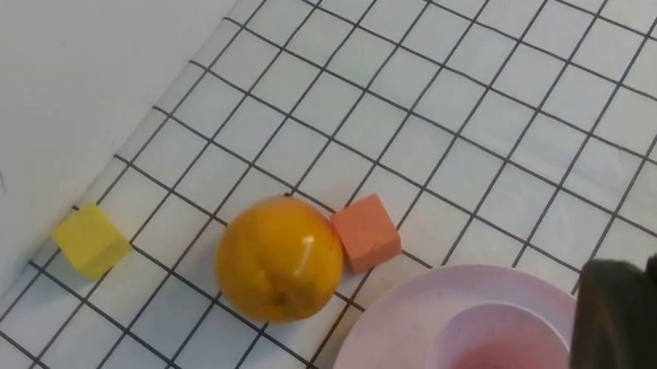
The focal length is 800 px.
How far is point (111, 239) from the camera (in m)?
0.560
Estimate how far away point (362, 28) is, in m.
0.642
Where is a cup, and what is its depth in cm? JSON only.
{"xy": [497, 361], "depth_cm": 47.3}
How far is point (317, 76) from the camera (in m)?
0.626
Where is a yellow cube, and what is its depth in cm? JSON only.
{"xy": [88, 238], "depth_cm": 56.2}
